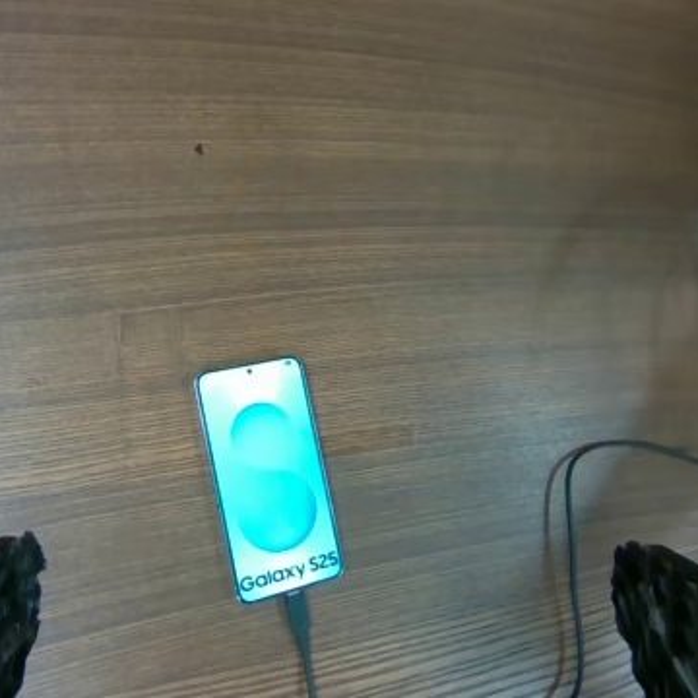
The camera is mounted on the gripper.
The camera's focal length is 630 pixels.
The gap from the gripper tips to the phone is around 309 mm.
